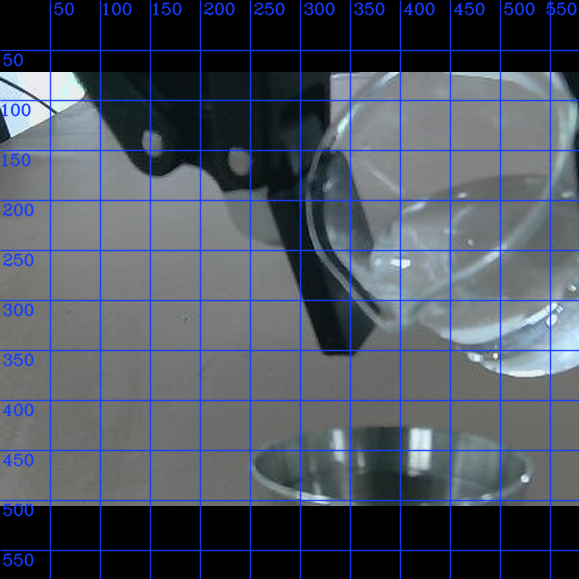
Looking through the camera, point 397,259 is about 13 centimetres away.
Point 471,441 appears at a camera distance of 13 centimetres.
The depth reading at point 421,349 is 42 centimetres.
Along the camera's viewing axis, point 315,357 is 43 centimetres out.
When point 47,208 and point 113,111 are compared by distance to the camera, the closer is point 113,111.
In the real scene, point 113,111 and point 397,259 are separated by 6 centimetres, point to point.
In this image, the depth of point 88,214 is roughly 70 centimetres.
